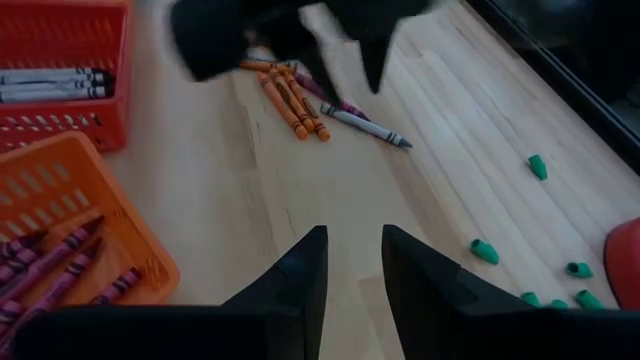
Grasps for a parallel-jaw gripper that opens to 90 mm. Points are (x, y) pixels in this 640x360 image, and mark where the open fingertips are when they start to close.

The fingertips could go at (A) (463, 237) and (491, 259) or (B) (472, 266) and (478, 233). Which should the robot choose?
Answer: B

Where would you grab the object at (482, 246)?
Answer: [[480, 270], [485, 236]]

